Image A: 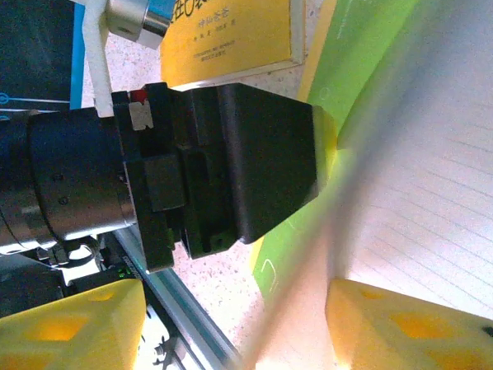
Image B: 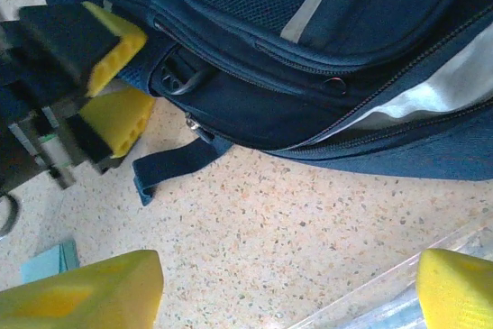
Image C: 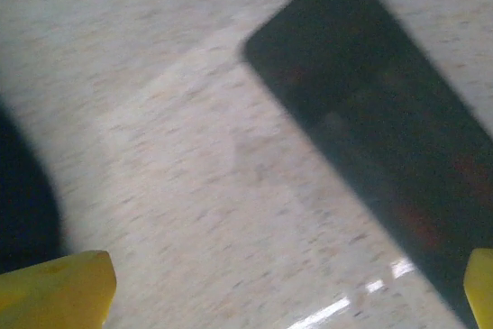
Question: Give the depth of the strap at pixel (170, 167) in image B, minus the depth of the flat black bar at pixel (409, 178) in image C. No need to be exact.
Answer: 11 centimetres

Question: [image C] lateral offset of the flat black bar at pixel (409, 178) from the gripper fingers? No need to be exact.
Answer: 6 centimetres right

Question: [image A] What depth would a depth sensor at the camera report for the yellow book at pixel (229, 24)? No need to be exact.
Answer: Approximately 21 centimetres

